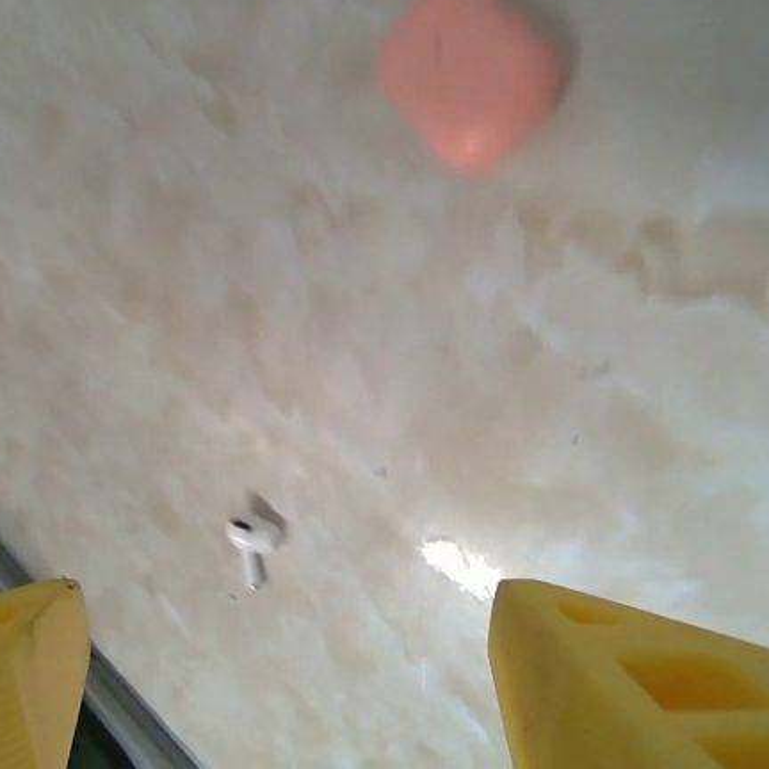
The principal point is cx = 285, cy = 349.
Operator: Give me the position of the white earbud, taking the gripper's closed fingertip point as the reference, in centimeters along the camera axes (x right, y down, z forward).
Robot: (-1.4, 4.3, 19.3)
